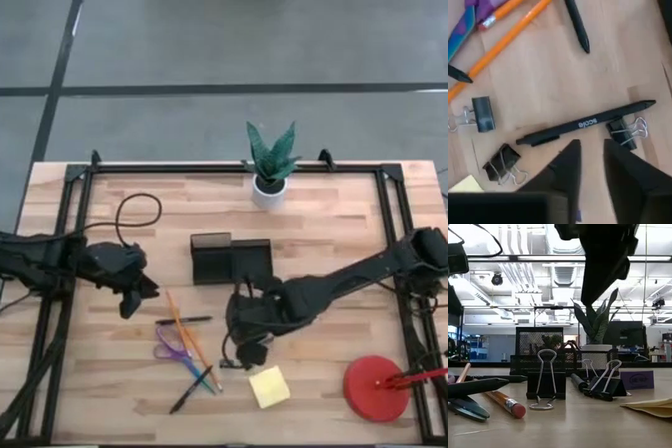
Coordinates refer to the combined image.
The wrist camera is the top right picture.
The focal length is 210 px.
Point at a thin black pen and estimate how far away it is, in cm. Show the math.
Location: (587, 124)
Edge pixels: (518, 144), (654, 100)
Apparent span = sqrt((654 - 518)^2 + (144 - 100)^2) = 143 px
Actual span ≈ 14.2 cm
Distance from the camera = focal length * actual span / apparent span = 210 * 14.2 / 143 = 20.9 cm
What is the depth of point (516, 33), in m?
0.209
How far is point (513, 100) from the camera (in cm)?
20.9
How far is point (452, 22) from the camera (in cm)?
21.0
